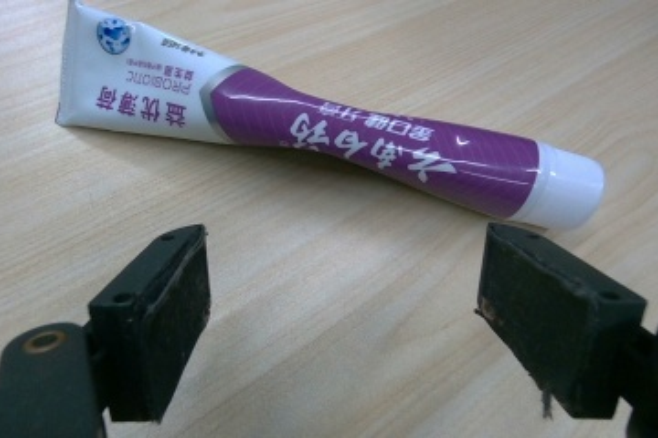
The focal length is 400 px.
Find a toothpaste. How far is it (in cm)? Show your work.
Location: (329, 145)
Opposite edges: (63, 60), (583, 220)
Apparent size = sqrt((583 - 63)^2 + (220 - 60)^2) = 544 px
True size ≈ 19.4 cm
Depth = focal length * true size / apparent size = 400 * 19.4 / 544 = 14.3 cm
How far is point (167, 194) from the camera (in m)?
0.143
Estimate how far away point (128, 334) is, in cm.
6.2
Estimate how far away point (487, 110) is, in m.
0.182
